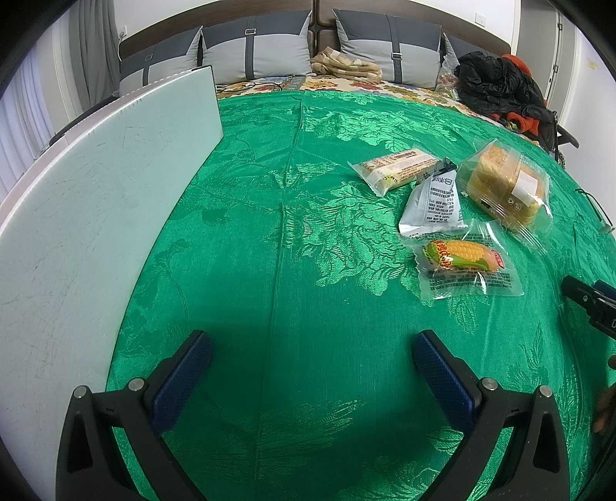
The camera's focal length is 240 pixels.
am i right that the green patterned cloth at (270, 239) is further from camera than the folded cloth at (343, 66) No
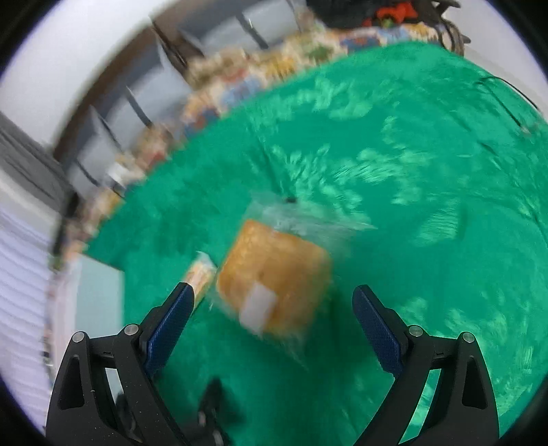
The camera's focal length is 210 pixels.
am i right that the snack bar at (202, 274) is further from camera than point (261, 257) Yes
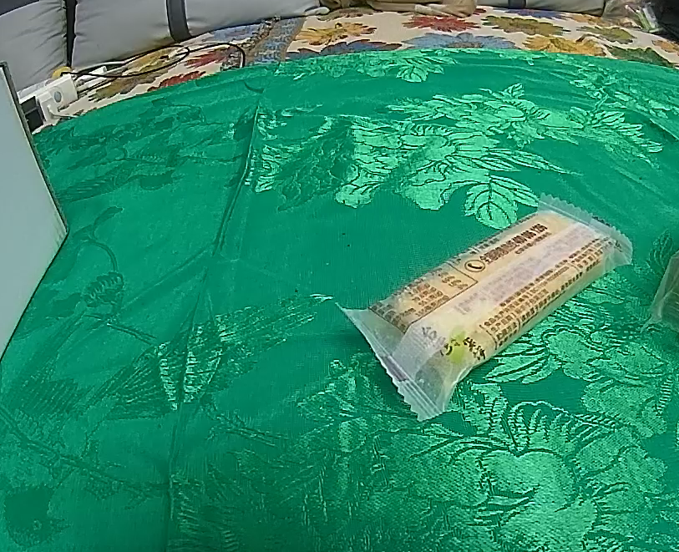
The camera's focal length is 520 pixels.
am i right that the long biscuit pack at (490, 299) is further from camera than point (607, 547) Yes
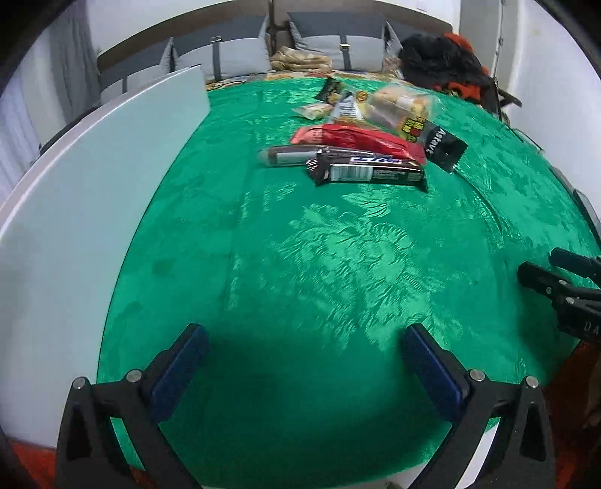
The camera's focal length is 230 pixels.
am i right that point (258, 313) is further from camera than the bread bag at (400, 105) No
